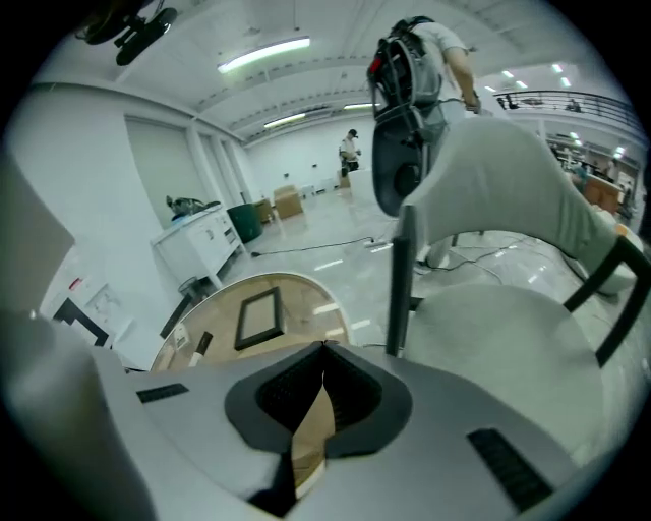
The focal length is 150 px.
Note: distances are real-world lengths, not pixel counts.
Measured point to point, the spot at pixel x=435, y=330 and the spot at pixel x=327, y=168 are 628 centimetres apart.
Going straight from the spot at pixel x=365, y=207 to the spot at pixel x=324, y=136 covers 433 centimetres.
The depth at the spot at pixel x=327, y=168 is 524 centimetres.
From the viewpoint of this photo, the spot at pixel x=324, y=136 is 462 centimetres away.
The real-world distance between the spot at pixel x=359, y=315 and the spot at pixel x=358, y=124 is approximately 668 centimetres.
The range from the camera to the spot at pixel x=291, y=160 is 490 centimetres.
